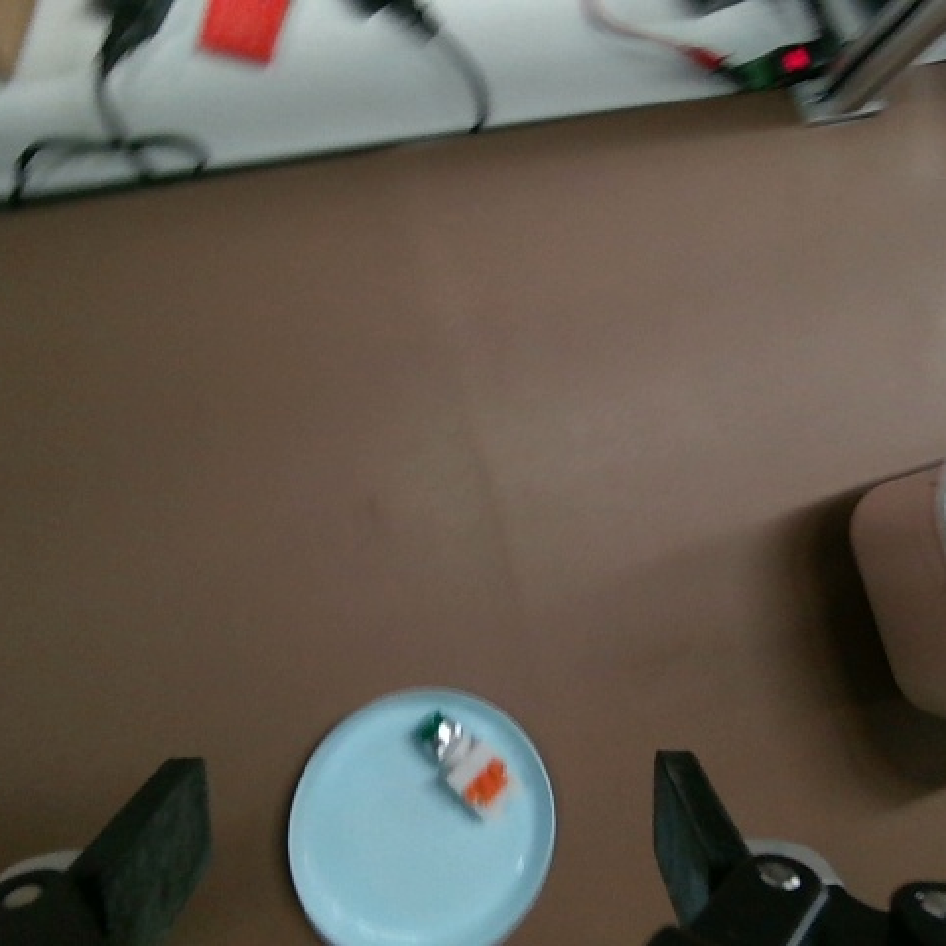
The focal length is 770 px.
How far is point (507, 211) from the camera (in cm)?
61.9
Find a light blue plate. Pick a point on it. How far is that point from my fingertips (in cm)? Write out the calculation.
Where the fingertips would meet: at (438, 769), depth: about 16.4 cm
Light blue plate: at (393, 866), depth: about 52.6 cm
Ahead = object depth - fingertip depth = 52.6 - 16.4 = 36.2 cm
Right of the fingertips: about -5.4 cm
Down from the fingertips: about 20.4 cm
Straight-line distance = sqrt(ahead^2 + right^2 + down^2) = sqrt(36.2^2 + (-5.4)^2 + 20.4^2) = 41.9 cm
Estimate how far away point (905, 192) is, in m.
0.708
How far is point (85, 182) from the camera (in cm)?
54.9
